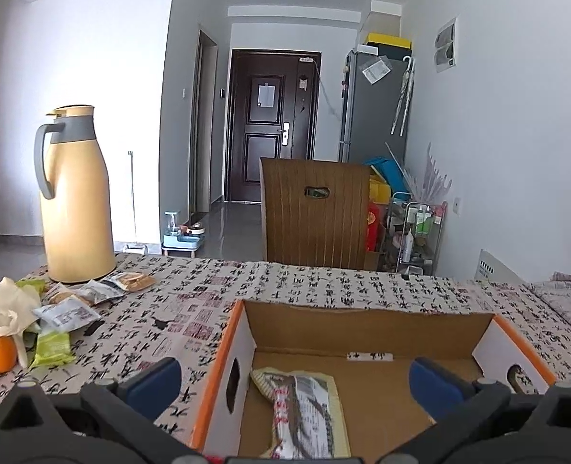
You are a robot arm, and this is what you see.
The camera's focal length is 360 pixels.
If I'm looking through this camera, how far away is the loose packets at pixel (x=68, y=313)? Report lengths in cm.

Roughly 39.4 cm.

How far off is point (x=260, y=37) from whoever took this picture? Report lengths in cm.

Roughly 421.7 cm.

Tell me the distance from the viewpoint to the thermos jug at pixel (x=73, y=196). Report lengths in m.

Maybe 0.521 m.

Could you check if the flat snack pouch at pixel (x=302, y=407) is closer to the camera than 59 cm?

Yes

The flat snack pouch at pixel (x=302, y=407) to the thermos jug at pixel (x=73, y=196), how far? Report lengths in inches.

About 19.1 in apart.

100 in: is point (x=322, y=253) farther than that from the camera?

No

